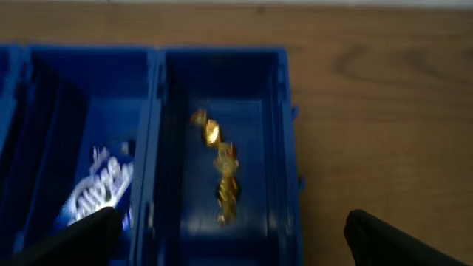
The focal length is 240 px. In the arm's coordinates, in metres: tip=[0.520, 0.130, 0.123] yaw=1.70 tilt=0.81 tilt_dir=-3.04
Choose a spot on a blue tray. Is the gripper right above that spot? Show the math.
Blue tray: at (230, 81)
Spot straight below the gripper: (230, 211)
Offset right in the picture ≈ -0.004 m
Offset up in the picture ≈ 0.114 m
Picture right, in the arm's axes = (cos(yaw), sin(yaw)) = (cos(1.70), sin(1.70)) = (-0.129, 0.992)
Picture up, in the arm's axes = (-sin(yaw), cos(yaw)) = (-0.992, -0.129)
Move = offset right * picture right + offset up * picture up = -0.004 * (-0.129, 0.992) + 0.114 * (-0.992, -0.129) = (-0.113, -0.019) m
Target = tip + move = (0.520, 0.130) + (-0.113, -0.019) = (0.407, 0.111) m
Distance to move = sqrt((-0.113)^2 + (-0.019)^2) = 0.115 m
Lined up (within 0.02 m)? 0.115 >= 0.02, so no
